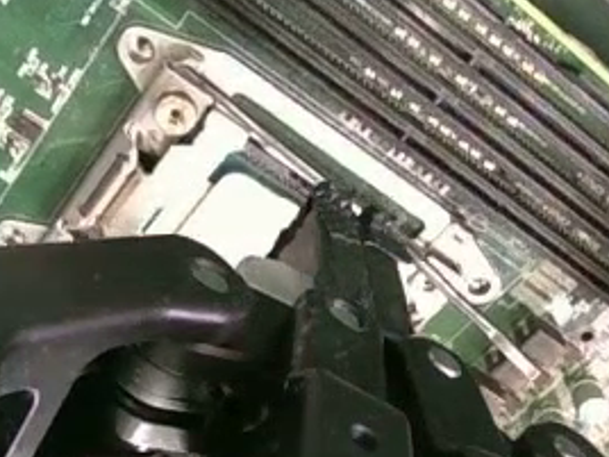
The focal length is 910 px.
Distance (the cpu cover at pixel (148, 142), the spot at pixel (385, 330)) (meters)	0.085
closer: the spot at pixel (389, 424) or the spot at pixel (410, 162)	spot at pixel (389, 424)
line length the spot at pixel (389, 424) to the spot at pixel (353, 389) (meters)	0.006
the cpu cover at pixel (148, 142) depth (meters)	0.192
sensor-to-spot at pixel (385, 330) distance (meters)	0.128
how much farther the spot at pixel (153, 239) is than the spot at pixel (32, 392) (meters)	0.022
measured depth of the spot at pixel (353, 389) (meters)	0.098
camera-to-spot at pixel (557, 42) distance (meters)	0.182
